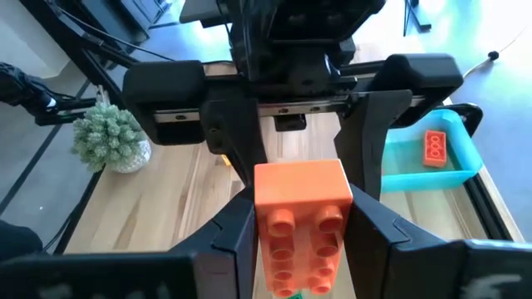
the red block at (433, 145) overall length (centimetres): 7
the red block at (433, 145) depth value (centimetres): 47
